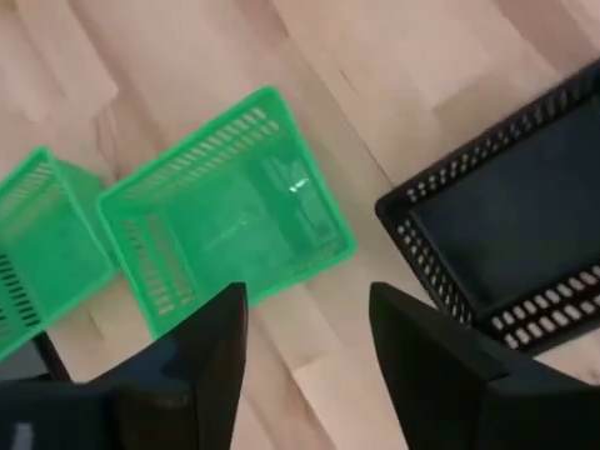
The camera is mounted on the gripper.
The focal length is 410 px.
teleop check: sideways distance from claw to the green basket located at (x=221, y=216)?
Left 52 millimeters.
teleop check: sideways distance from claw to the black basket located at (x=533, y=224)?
Right 150 millimeters.
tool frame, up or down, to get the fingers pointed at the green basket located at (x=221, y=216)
Down.
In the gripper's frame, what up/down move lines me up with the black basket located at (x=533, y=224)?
Down 30 millimeters.
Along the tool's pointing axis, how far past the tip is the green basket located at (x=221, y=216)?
202 millimeters.
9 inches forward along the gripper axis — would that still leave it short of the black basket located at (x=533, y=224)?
No.
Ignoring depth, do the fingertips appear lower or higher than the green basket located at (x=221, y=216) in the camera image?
Lower.
